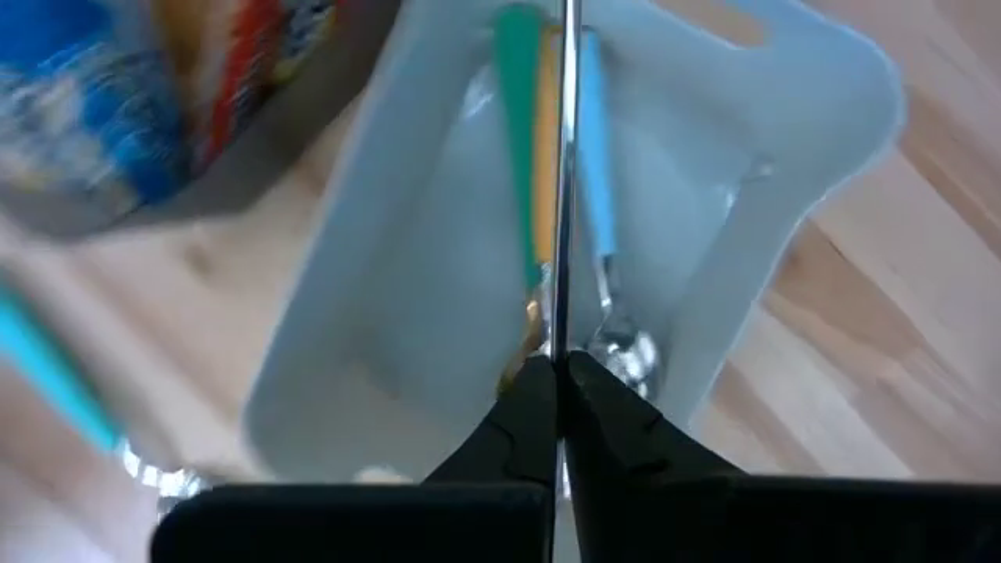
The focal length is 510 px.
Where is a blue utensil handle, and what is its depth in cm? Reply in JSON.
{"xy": [33, 352], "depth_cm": 23.8}
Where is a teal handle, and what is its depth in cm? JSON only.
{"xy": [509, 57], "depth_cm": 20.5}
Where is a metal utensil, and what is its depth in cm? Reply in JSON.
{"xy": [620, 346], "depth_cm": 20.5}
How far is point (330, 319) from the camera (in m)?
0.232
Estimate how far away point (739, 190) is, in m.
0.218
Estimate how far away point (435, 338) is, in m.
0.231
